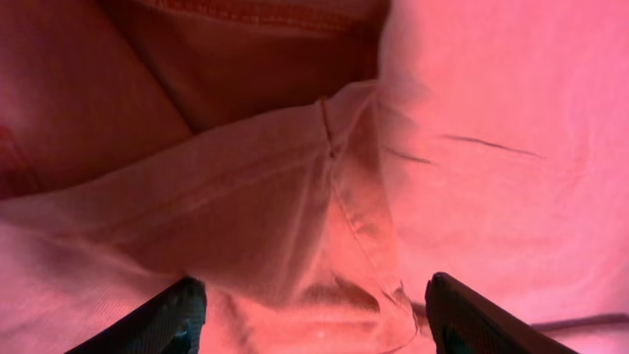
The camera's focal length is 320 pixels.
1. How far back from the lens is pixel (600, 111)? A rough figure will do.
Around 0.20 metres.
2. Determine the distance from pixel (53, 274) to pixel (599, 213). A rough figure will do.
0.32 metres
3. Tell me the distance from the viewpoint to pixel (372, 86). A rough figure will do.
Around 0.12 metres.
